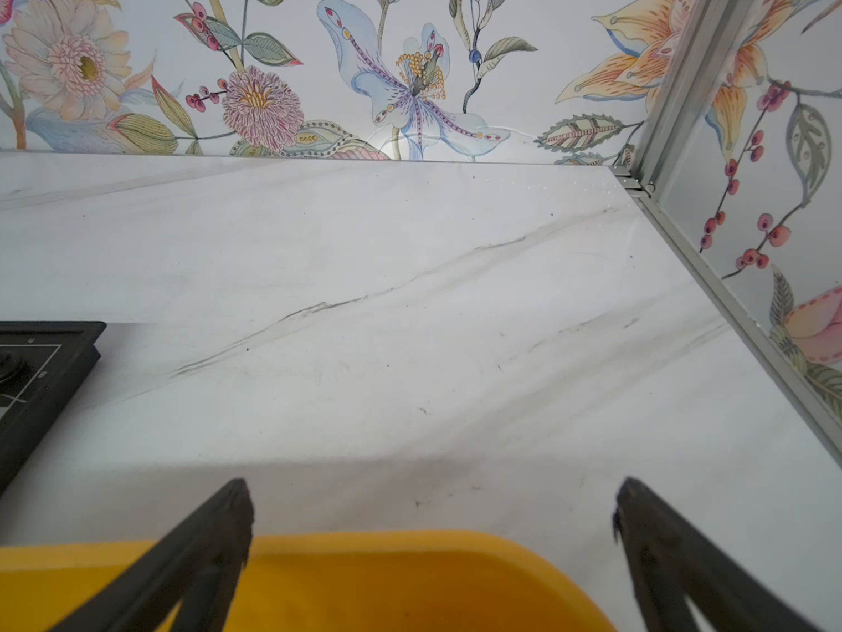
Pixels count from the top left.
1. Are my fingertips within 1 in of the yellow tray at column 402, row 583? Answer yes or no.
No.
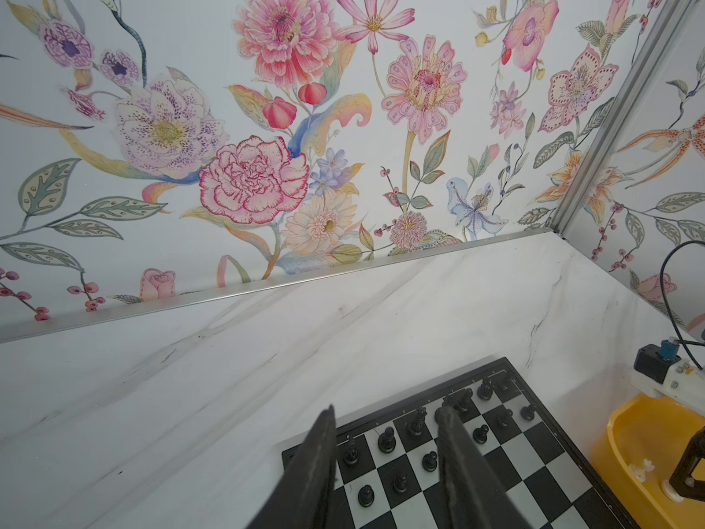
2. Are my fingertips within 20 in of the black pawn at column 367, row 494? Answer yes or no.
Yes.
